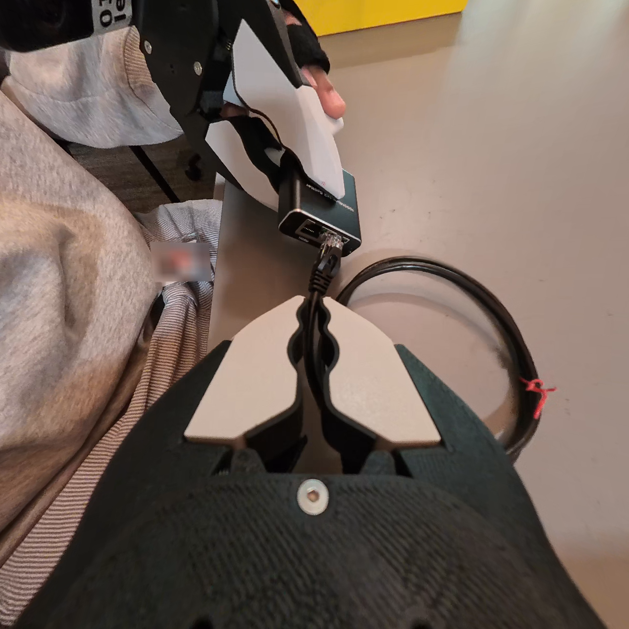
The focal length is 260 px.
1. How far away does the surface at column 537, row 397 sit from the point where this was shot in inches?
6.2 in
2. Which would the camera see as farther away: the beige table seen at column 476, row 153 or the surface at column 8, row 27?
the beige table seen at column 476, row 153
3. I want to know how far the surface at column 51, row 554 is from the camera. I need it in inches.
7.6 in
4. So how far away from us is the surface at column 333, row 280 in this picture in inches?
8.1 in
